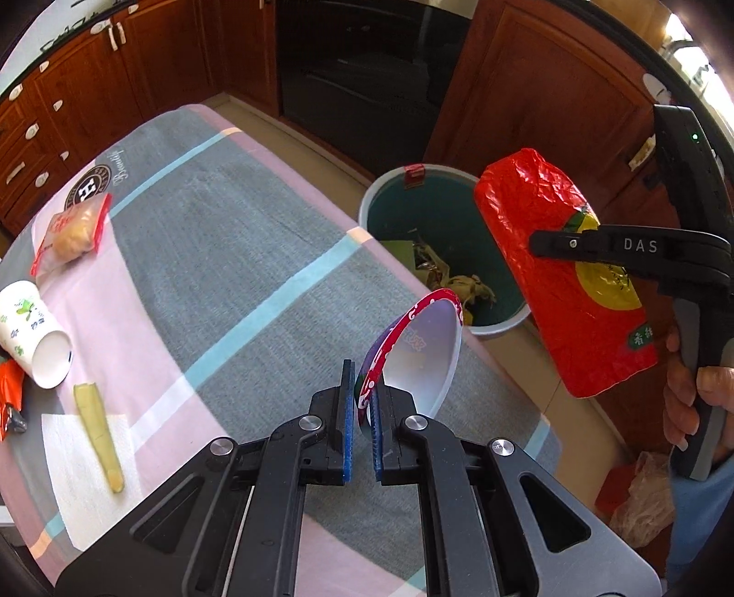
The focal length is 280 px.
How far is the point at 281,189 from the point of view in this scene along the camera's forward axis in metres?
0.22

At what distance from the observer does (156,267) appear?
0.18 meters

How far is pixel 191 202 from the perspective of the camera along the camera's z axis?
21.1 centimetres

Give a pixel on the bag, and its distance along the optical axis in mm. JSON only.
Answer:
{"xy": [550, 298], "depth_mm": 164}

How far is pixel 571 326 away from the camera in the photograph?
0.15 m

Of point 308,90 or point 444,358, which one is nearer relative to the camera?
point 444,358

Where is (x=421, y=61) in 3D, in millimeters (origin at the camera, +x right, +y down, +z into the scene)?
(124, -468, 401)

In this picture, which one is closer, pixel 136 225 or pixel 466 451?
pixel 466 451

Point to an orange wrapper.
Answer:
[9,386]

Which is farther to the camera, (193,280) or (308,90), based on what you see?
(308,90)

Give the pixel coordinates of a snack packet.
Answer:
(74,230)

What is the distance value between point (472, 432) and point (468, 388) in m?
0.03

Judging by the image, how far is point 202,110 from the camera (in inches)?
10.84

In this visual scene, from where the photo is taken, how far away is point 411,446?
0.227 ft

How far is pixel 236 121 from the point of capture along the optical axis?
0.97 metres

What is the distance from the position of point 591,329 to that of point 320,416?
178 mm

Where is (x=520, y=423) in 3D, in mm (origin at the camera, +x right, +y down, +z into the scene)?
(119, 91, 167)

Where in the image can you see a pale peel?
(99, 436)

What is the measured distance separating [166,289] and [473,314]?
1.277ft

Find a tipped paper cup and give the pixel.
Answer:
(35, 331)

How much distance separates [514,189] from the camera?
0.18m

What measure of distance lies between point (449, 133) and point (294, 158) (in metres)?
0.60

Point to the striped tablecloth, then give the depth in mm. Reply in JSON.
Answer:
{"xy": [239, 257], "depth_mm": 195}
